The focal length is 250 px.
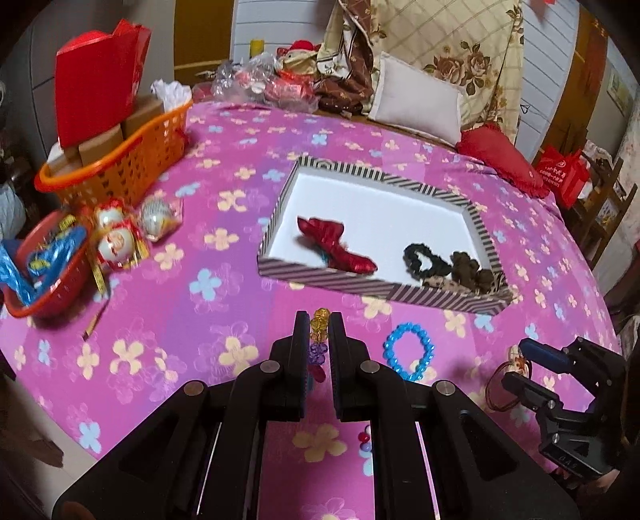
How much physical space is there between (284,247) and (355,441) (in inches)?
9.08

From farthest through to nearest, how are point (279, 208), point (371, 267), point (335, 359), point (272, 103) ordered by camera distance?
point (272, 103) > point (279, 208) > point (371, 267) > point (335, 359)

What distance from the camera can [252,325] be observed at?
0.23m

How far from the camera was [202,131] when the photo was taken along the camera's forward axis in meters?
0.49

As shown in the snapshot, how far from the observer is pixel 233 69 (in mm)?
633

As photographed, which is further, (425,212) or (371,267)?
(425,212)

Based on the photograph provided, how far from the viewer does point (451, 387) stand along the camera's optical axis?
64 millimetres

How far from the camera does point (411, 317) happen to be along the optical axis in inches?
10.41

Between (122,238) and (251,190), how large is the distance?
20.6 cm

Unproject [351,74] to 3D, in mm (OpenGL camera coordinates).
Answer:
(134, 732, -753)

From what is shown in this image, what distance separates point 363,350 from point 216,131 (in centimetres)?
59.7

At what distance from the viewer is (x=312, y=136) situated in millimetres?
537

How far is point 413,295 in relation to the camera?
257 millimetres

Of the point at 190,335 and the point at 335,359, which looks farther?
the point at 190,335

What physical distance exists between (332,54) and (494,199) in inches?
32.55

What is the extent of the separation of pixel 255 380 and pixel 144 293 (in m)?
0.24

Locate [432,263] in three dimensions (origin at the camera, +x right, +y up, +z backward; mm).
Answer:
(158, -2, -311)

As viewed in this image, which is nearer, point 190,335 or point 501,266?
point 190,335

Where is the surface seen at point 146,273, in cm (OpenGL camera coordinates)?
(-20.9, -1.4, -25.1)

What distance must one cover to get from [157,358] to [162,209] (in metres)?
0.18

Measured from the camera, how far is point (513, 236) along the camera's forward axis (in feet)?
1.38

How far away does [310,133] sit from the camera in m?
0.56

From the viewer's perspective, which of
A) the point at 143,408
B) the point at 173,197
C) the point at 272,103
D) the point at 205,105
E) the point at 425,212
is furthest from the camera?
the point at 272,103
